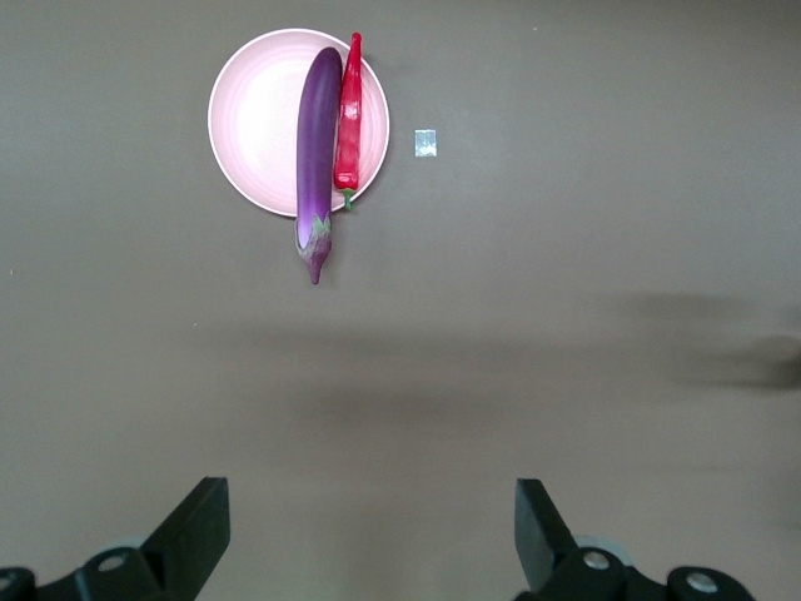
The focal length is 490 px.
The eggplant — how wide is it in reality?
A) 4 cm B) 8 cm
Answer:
A) 4 cm
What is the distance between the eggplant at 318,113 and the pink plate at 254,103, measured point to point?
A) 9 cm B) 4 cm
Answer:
A) 9 cm
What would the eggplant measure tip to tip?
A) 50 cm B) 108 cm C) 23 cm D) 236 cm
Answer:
C) 23 cm
